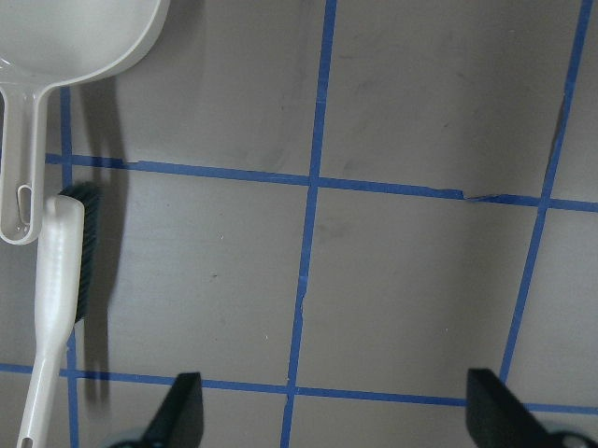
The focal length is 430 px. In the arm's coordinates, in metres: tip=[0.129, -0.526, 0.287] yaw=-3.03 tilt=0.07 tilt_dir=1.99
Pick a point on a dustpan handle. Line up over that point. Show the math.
Dustpan handle: pixel (25, 103)
Spot straight below the gripper: (308, 233)
Error right in the picture ≈ -0.227 m
Error up in the picture ≈ 0.127 m
Picture right, in the arm's axes = (cos(yaw), sin(yaw)) = (cos(-3.03), sin(-3.03)) = (-0.994, -0.111)
Picture up, in the arm's axes = (-sin(yaw), cos(yaw)) = (0.111, -0.994)
Move = error right × picture right + error up × picture up = -0.227 × (-0.994, -0.111) + 0.127 × (0.111, -0.994) = (0.240, -0.101) m
Goal = tip + move = (0.129, -0.526) + (0.240, -0.101) = (0.369, -0.627) m
Distance to move = √(0.240² + (-0.101)²) = 0.260 m
Lined up before the move (within 0.02 m)? 0.260 ≥ 0.02, so no
